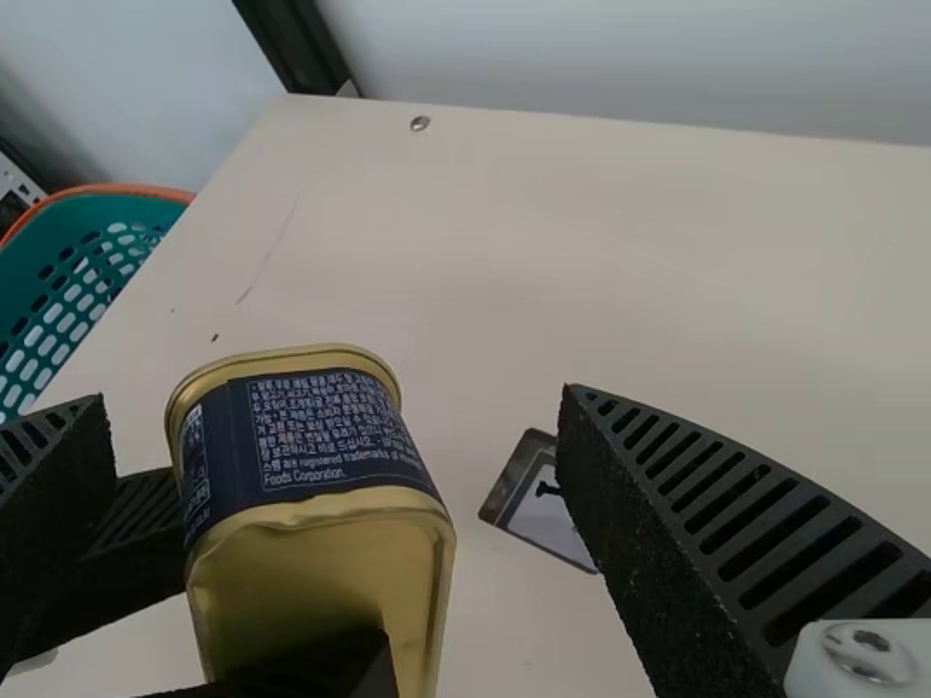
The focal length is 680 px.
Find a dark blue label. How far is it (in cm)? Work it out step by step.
Pixel: (286, 437)
Opposite edges: (185, 468), (404, 427)
Size in pixels = sqrt((404 - 185)^2 + (468 - 427)^2) = 223 px
Physical size ≈ 4.6 cm
Depth = focal length * physical size / size in pixels = 680 * 4.6 / 223 = 14.0 cm
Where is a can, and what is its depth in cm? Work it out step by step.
Pixel: (321, 532)
Opposite edges: (185, 577), (453, 542)
Size in pixels = sqrt((453 - 185)^2 + (577 - 542)^2) = 270 px
Physical size ≈ 5.1 cm
Depth = focal length * physical size / size in pixels = 680 * 5.1 / 270 = 12.8 cm
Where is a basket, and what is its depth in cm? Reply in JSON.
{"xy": [33, 303], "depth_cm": 76.3}
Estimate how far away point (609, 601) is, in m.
0.277
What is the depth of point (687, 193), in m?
0.356
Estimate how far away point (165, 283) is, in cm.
52.9
